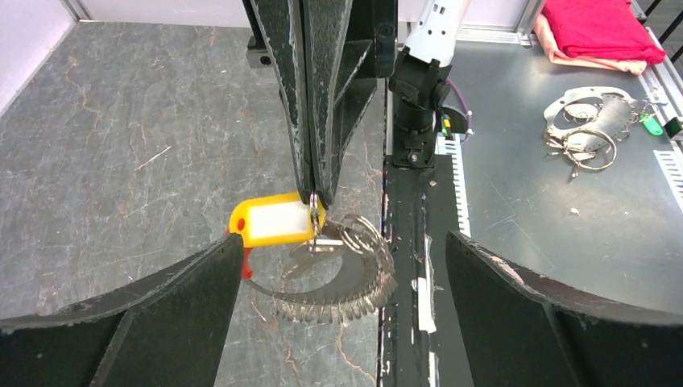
**Question:** Please check if the fingers are aligned to the yellow tag seen at (271,218) within 16 millimetres. (yes/no)
**Answer:** no

**Question:** After a 20 millimetres push forward along its pointing axis, is the end effector still shy of the yellow tag seen at (271,218)? (yes/no)
**Answer:** no

